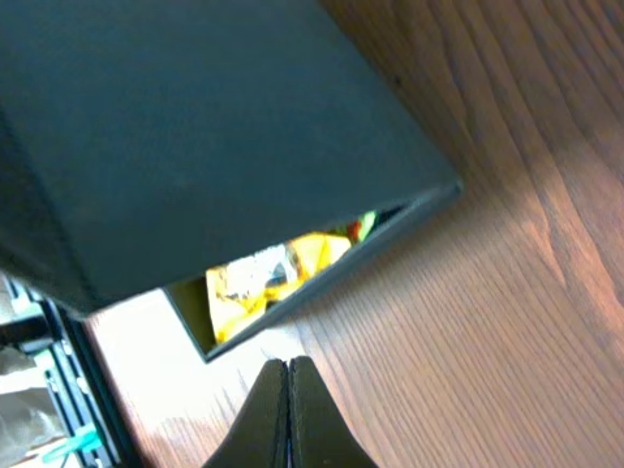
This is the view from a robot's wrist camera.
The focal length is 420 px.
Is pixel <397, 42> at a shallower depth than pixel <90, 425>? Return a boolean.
true

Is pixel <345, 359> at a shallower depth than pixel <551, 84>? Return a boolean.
false

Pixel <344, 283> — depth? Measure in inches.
12.1 inches

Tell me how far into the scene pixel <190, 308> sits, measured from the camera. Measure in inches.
10.7 inches

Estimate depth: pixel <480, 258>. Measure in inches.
10.8 inches

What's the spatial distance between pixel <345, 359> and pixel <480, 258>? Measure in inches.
4.6 inches

